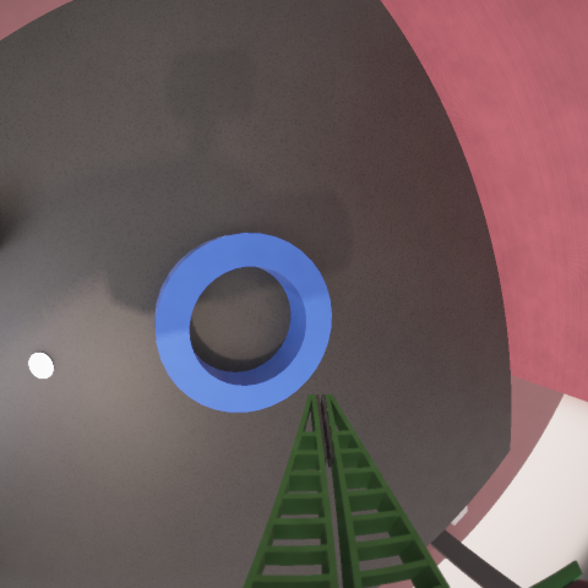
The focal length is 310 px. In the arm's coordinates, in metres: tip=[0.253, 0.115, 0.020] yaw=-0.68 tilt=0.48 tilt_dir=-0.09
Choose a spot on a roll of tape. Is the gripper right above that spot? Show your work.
Roll of tape: at (290, 353)
Spot straight below the gripper: (246, 337)
Gap right in the picture ≈ 0.027 m
Gap up in the picture ≈ -0.009 m
Picture right, in the arm's axes = (cos(yaw), sin(yaw)) = (cos(-0.68), sin(-0.68)) = (0.778, -0.629)
Picture up, in the arm's axes = (-sin(yaw), cos(yaw)) = (0.629, 0.778)
Move = gap right × picture right + gap up × picture up = 0.027 × (0.778, -0.629) + (-0.009) × (0.629, 0.778) = (0.015, -0.024) m
Goal = tip + move = (0.253, 0.115) + (0.015, -0.024) = (0.268, 0.091) m
Length of the move = √(0.015² + (-0.024)²) = 0.028 m
Lined up (within 0.02 m)? 0.028 ≥ 0.02, so no
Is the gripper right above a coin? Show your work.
Coin: at (41, 365)
Spot straight below the gripper: (246, 337)
Gap right in the picture ≈ -0.143 m
Gap up in the picture ≈ -0.009 m
Picture right, in the arm's axes = (cos(yaw), sin(yaw)) = (cos(-0.68), sin(-0.68)) = (0.778, -0.629)
Picture up, in the arm's axes = (-sin(yaw), cos(yaw)) = (0.629, 0.778)
Move = gap right × picture right + gap up × picture up = -0.143 × (0.778, -0.629) + (-0.009) × (0.629, 0.778) = (-0.117, 0.083) m
Goal = tip + move = (0.253, 0.115) + (-0.117, 0.083) = (0.136, 0.198) m
Length of the move = √((-0.117)² + 0.083²) = 0.143 m
Lined up (within 0.02 m)? 0.143 ≥ 0.02, so no
